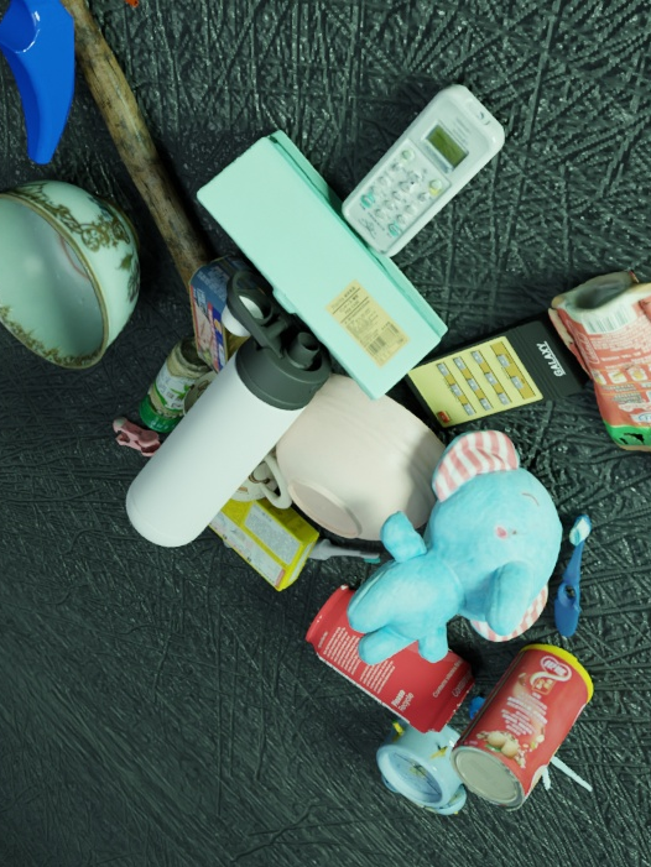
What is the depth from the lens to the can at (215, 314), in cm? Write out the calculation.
Edge pixels: (221, 257), (215, 371)
True span across the view ~ 8.9 cm
Apparent span = sqrt((221 - 215)**2 + (371 - 257)**2) = 114 px
Focal length ~ 1140 px
Distance = focal length * true span / apparent span = 1140 * 8.9 / 114 = 89.0 cm
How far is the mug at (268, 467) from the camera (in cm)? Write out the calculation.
Edge pixels: (208, 374), (274, 505)
True span across the view ~ 12.3 cm
Apparent span = sqrt((274 - 208)**2 + (505 - 374)**2) = 147 px
Distance = focal length * true span / apparent span = 1140 * 12.3 / 147 = 95.4 cm
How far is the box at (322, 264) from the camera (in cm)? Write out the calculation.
Edge pixels: (232, 161), (409, 371)
True span across the view ~ 19.0 cm
Apparent span = sqrt((409 - 232)**2 + (371 - 161)**2) = 275 px
Distance = focal length * true span / apparent span = 1140 * 19.0 / 275 = 78.8 cm
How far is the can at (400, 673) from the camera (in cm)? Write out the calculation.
Edge pixels: (319, 610), (459, 708)
True span across the view ~ 15.3 cm
Apparent span = sqrt((459 - 319)**2 + (708 - 610)**2) = 171 px
Distance = focal length * true span / apparent span = 1140 * 15.3 / 171 = 102.0 cm
